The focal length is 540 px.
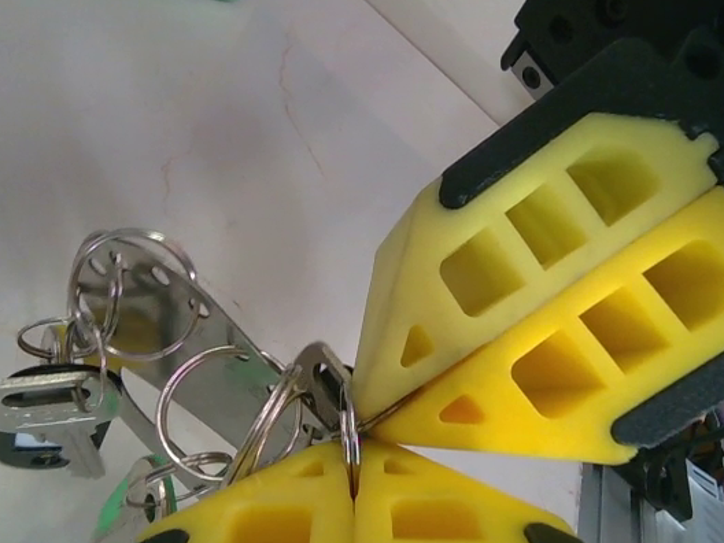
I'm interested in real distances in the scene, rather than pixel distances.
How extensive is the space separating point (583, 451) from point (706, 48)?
6.3cm

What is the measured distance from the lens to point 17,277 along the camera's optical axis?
0.576 ft

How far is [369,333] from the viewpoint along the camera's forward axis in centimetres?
9.2

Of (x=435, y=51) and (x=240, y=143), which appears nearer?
(x=240, y=143)

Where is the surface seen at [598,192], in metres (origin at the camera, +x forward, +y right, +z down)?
(0.085, 0.037, -0.012)

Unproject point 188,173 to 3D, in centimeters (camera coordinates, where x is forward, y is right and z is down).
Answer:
(25.5, -8.3, -4.7)

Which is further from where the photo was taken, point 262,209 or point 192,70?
point 192,70

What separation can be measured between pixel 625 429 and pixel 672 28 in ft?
0.22

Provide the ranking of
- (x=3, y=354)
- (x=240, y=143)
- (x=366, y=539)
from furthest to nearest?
(x=240, y=143) → (x=3, y=354) → (x=366, y=539)

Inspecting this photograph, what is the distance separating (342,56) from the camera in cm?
44.8

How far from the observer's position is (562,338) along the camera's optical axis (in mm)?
79

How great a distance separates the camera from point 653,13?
9.3cm

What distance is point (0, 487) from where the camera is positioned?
0.458 feet

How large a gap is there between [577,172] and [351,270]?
0.21 meters

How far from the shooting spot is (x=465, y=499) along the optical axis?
0.07 metres

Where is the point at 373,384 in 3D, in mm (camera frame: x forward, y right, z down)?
(83, 2, 17)

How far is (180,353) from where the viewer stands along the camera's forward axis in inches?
4.18

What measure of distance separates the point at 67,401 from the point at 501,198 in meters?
0.09

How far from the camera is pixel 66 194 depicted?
207 mm

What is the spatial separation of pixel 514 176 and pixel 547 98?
0.01 metres

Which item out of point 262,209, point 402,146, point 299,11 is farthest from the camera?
point 299,11
